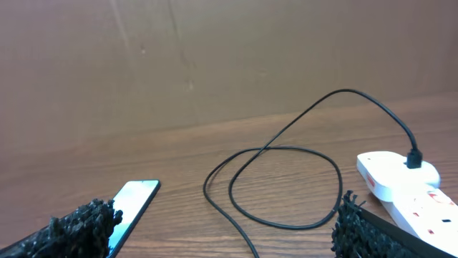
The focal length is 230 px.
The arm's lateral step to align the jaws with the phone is 16.3 cm left.
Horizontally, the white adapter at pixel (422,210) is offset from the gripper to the right.
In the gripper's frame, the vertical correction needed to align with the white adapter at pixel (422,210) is 11.9 cm down.
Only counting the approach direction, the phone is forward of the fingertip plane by 25.4 cm.
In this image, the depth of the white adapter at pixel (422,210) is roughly 25.6 cm.
